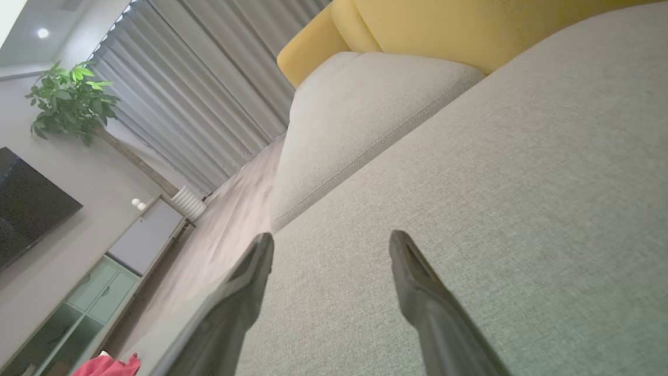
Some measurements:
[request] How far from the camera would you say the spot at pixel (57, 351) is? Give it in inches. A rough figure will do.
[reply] Roughly 64 inches.
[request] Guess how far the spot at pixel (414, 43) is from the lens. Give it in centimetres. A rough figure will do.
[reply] I'd estimate 91 centimetres.
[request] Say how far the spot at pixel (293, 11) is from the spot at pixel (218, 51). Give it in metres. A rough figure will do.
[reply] Around 0.96 metres.
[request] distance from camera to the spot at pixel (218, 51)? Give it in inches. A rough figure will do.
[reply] Roughly 134 inches.
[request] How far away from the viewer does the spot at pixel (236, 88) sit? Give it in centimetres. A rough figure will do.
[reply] Close to 358 centimetres.
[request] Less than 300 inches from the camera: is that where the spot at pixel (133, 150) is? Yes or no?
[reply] Yes.
